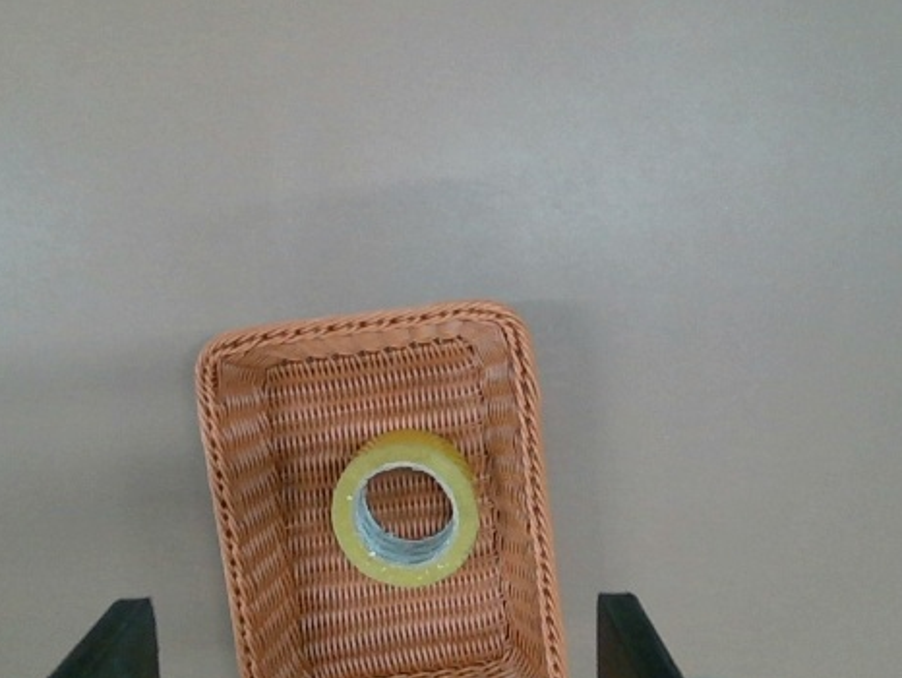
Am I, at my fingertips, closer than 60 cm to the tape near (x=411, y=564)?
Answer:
Yes.
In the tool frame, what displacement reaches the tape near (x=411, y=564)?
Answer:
0.3 cm to the right; 15.9 cm down; 38.8 cm forward.
